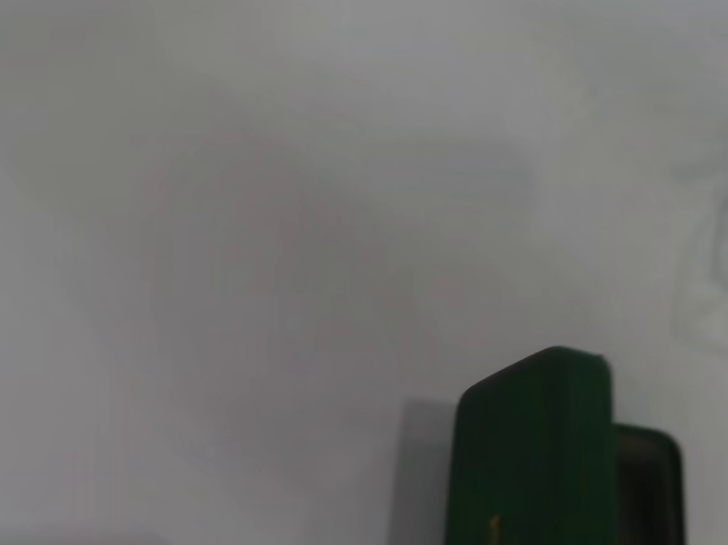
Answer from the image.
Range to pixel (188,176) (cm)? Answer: 31.4 cm
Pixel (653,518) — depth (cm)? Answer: 26.7 cm
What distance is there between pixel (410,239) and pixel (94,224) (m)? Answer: 0.126 m
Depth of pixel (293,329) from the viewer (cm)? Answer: 28.9 cm
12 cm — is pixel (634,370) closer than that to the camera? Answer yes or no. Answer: no
